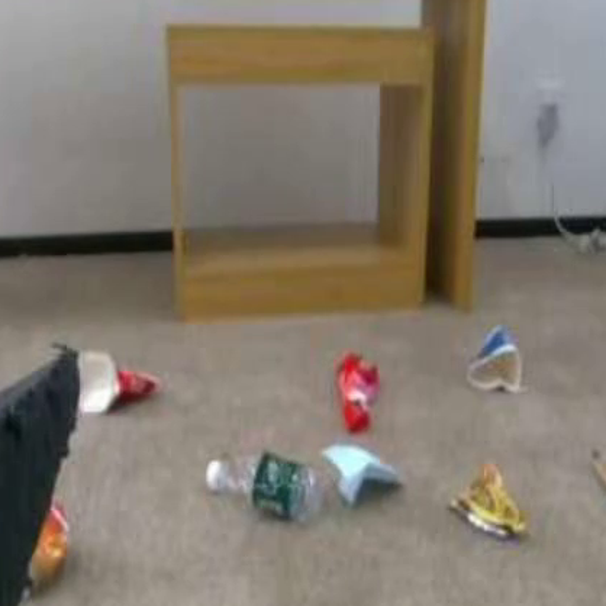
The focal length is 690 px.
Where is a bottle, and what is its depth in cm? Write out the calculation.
Pixel: (279, 486)
Edge pixels: (210, 462), (322, 503)
Span in the image = √((322 - 210)² + (503 - 462)²) = 119 px
Actual span ≈ 16.6 cm
Depth = focal length · actual span / span in the image = 690 · 16.6 / 119 = 96.3 cm
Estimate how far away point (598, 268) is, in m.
2.018
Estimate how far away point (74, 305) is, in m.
1.711
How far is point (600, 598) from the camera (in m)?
0.801
